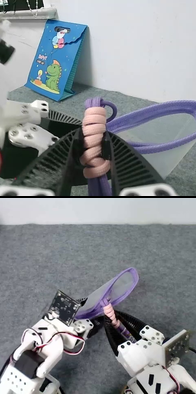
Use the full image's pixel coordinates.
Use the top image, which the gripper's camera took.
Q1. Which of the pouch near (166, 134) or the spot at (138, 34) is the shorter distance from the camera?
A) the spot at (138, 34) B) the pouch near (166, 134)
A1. B)

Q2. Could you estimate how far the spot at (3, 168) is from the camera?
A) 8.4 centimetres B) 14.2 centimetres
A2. B)

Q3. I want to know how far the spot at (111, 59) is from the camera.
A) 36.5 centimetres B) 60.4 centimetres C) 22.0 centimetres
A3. B)

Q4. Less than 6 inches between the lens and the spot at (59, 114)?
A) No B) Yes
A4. A)

